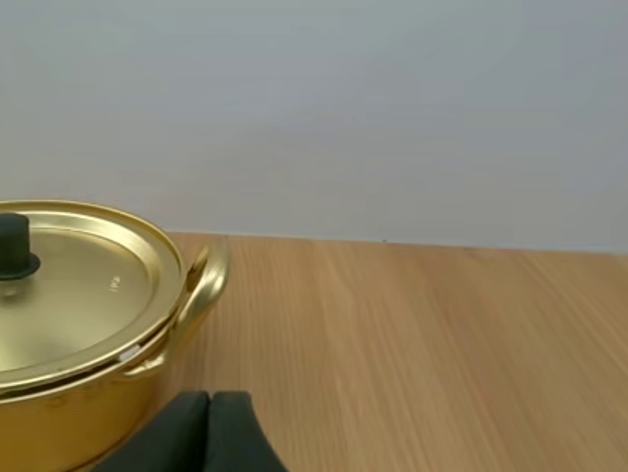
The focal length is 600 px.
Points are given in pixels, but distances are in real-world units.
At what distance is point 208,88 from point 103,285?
0.697 feet

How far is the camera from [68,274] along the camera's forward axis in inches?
11.11

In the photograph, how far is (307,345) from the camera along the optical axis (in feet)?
1.238

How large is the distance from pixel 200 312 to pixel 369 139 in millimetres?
256

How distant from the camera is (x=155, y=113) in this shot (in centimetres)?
45.0

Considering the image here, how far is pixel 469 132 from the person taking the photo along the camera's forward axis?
0.479 m

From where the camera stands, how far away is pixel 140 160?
467mm

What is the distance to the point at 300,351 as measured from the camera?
37.2 cm

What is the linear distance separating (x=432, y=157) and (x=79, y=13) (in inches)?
11.15

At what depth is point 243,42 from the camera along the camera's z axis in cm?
43.1

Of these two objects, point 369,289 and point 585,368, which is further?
point 369,289

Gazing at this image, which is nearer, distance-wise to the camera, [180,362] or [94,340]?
[94,340]

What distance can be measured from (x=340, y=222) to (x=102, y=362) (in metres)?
0.302

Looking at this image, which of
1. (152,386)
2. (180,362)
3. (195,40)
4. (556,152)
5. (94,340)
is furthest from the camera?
(556,152)

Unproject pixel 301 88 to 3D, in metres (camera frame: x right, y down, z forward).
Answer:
(-0.010, -0.109, 0.450)

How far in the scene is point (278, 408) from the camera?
0.323 m

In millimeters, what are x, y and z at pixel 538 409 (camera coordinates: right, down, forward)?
(129, 100, 346)

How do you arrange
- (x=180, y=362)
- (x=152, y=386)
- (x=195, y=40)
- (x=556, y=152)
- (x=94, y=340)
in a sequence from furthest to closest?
(x=556, y=152) → (x=195, y=40) → (x=180, y=362) → (x=152, y=386) → (x=94, y=340)

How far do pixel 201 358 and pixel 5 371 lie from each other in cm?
14.3

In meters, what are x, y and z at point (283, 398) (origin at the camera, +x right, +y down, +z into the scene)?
(-0.017, 0.091, 0.330)

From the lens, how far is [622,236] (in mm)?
537

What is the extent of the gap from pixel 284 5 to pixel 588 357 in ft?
1.030

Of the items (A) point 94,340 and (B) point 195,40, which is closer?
(A) point 94,340
